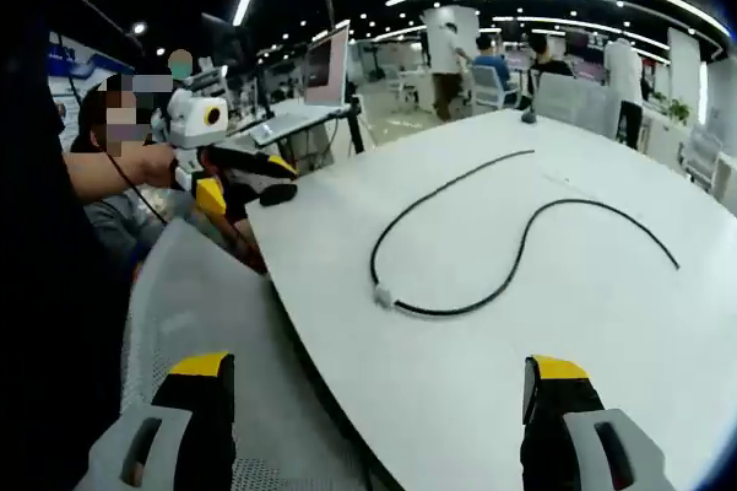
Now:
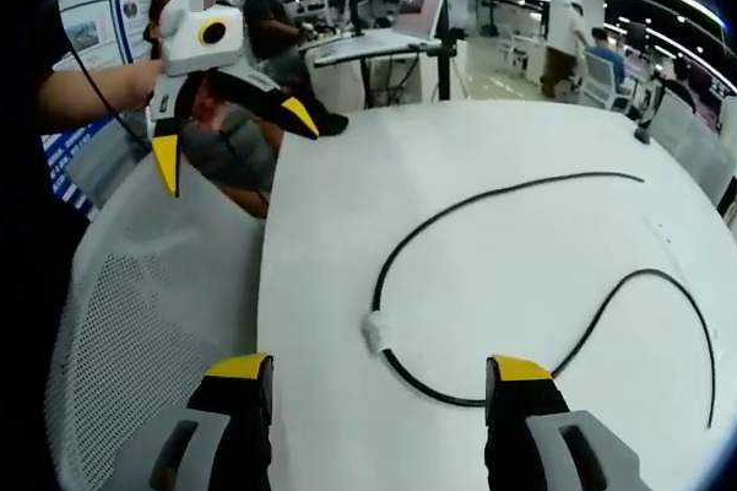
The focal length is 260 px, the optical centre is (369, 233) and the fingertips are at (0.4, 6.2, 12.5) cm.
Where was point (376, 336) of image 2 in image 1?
[386, 297]
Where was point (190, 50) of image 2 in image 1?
[199, 129]
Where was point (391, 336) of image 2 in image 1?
[395, 294]
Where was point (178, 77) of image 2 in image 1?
[191, 150]
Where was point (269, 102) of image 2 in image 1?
[258, 161]
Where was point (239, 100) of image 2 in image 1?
[234, 165]
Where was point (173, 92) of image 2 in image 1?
[194, 159]
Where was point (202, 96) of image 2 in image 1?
[205, 166]
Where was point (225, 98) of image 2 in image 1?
[221, 167]
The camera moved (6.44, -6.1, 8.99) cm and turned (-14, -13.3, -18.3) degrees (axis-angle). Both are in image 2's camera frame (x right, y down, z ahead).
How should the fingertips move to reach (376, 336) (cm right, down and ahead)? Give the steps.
In image 1: (386, 297)
Lens distortion: small
Corrected for the turn = (386, 297) rotated by (14, 13.3, 18.3) degrees = (435, 246)
Shift in y = 246 - 336 = -90 px
Pixels from centre = 246 - 233 = 13 px
Depth = (focal length * move down - pixels from centre * move ahead) / shift = (260 * (-6.1) - 13 * 8.99) / (-90) = (-1586 - 116.87) / (-90) = -1702.87 / (-90) = 18.9 cm
Right of the camera ~ 0.5 cm
Down from the camera ~ 8.0 cm
From the fingertips = (right, down, depth) - fingertips = (0.5, 8.0, 18.9) - (0.4, 6.2, 12.5) = (0.1, 1.8, 6.4) cm
Is that point where the fingertips would close? no
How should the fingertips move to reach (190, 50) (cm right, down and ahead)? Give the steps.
In image 1: (199, 129)
Lens distortion: too large to triangulate
Depth ~ 13.6 cm
Right of the camera ~ -14.9 cm
Down from the camera ~ -15.2 cm
From the fingertips = (right, down, depth) - fingertips = (-14.9, -15.2, 13.6) - (0.4, 6.2, 12.5) = (-15.3, -21.4, 1.1) cm
Is that point where the fingertips would close? no
